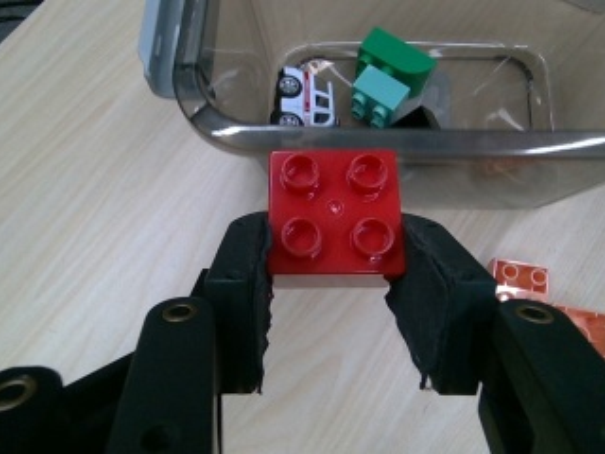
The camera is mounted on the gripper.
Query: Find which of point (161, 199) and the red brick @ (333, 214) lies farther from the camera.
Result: Point (161, 199).
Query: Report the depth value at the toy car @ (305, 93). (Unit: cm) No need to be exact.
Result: Approx. 25 cm.
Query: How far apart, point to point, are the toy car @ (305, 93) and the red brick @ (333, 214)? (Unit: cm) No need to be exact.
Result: Approx. 17 cm.
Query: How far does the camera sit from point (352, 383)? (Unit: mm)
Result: Approx. 251 mm.
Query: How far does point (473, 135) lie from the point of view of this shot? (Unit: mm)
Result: Approx. 148 mm.
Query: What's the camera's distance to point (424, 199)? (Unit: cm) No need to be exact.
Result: Approx. 24 cm.
